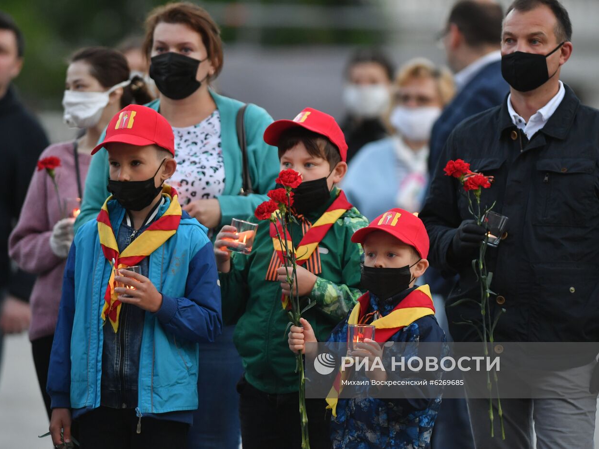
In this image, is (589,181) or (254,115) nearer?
(589,181)

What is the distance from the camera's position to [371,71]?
770 inches

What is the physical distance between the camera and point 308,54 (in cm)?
5264

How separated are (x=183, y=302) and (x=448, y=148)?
6.55 feet

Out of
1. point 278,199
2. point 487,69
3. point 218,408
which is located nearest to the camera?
point 278,199

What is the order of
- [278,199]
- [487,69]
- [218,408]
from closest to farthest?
1. [278,199]
2. [218,408]
3. [487,69]

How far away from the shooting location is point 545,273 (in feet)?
30.3

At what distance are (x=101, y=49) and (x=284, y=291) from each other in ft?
11.8

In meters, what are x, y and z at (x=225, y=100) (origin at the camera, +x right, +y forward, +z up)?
(-0.42, 11.45, 0.70)

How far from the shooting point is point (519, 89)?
381 inches

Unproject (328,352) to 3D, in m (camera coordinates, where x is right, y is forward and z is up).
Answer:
(0.14, 9.42, -0.60)

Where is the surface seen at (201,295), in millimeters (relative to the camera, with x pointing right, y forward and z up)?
(-452, 9265, -325)

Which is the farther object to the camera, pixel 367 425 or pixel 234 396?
pixel 234 396

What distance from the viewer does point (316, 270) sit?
31.9ft

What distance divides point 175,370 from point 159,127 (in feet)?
3.90

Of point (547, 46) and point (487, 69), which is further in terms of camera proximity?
point (487, 69)

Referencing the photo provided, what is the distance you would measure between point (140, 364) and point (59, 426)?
1.85 feet

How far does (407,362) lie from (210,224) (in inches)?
79.4

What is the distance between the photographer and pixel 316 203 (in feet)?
32.3

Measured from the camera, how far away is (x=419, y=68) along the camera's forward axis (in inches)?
675

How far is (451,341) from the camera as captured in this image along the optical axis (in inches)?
410

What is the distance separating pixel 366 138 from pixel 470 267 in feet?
31.5

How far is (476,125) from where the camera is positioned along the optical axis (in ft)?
33.6
